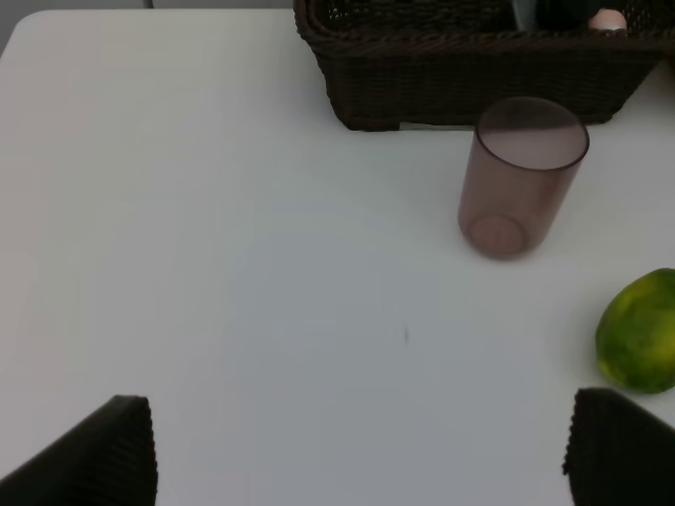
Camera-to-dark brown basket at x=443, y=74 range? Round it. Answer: 46 cm.
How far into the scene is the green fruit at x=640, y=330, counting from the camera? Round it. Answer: 34 cm.
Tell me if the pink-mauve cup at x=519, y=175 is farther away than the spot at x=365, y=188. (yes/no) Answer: No.
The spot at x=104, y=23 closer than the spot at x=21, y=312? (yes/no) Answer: No.
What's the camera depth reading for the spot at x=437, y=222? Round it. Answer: 47 cm.
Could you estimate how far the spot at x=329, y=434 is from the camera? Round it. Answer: 36 cm.
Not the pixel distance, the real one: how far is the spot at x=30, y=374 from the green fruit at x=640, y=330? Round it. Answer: 35 cm.
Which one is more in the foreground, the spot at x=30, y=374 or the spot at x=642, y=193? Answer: The spot at x=30, y=374.
